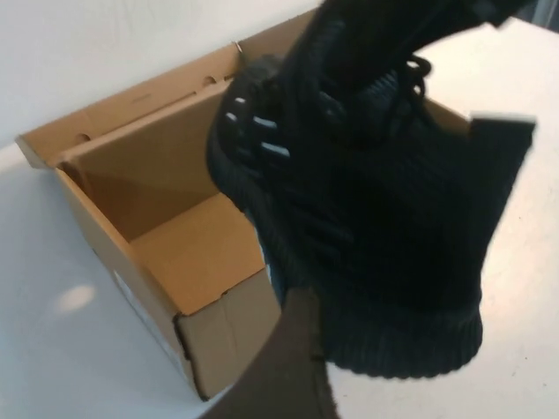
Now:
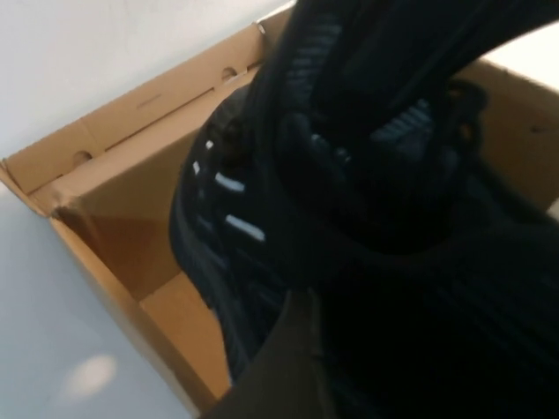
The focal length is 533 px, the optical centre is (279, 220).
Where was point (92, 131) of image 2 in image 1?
[92, 118]
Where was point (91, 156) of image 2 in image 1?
[89, 138]
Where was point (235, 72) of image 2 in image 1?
[214, 81]
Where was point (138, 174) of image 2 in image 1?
[124, 144]
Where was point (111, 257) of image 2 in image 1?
[99, 207]
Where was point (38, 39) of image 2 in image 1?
[55, 41]
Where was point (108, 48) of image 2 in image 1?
[111, 53]
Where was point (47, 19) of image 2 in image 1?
[63, 27]
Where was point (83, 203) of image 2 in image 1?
[81, 161]
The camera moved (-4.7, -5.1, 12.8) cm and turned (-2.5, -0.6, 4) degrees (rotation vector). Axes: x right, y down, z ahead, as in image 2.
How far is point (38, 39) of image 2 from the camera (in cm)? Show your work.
Same point in image 1: (55, 41)
Lens distortion: small
With the camera's turn undone = (55, 41) rotated by (2.5, 0.6, -4) degrees = (45, 32)
Disparity in x = 45 - 38 = 7 px, too small to triangulate
Depth by eye ≈ 55.2 cm
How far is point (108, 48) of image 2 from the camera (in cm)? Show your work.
Same point in image 1: (111, 53)
Lens distortion: small
With the camera's turn undone = (111, 53) rotated by (2.5, 0.6, -4) degrees = (103, 40)
Disparity in y = 40 - 48 = -8 px, too small to triangulate
Depth by eye ≈ 61.0 cm
